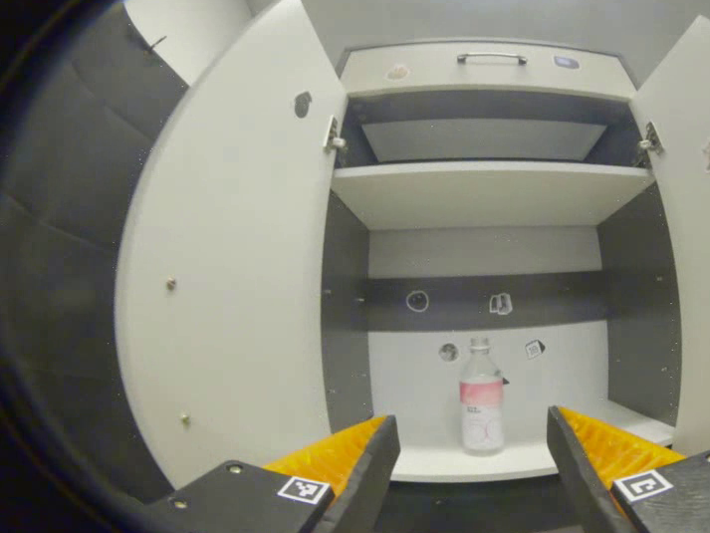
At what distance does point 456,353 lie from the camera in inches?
22.56

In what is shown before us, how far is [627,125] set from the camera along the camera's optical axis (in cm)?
34.1

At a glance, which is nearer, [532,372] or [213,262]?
[213,262]

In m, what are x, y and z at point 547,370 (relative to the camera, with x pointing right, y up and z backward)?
(0.359, -0.242, -0.511)

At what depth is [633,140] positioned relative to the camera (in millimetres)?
333

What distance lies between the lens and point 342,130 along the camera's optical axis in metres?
0.48

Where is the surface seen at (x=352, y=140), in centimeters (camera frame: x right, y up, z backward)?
(-1.8, 24.8, -52.8)

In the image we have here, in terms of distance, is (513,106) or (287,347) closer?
(287,347)

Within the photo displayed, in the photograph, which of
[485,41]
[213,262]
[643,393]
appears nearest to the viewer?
[213,262]

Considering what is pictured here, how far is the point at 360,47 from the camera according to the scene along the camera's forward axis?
20.20 inches

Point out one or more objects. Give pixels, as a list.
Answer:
- clear bottle [482, 399]

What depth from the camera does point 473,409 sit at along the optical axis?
0.42 metres

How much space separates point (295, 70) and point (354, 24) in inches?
65.10

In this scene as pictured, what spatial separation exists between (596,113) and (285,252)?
563 millimetres

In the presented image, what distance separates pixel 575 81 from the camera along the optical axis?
1.134ft

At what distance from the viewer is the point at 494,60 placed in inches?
15.83

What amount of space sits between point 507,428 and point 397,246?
0.47 metres

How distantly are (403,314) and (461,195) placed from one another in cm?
28.7
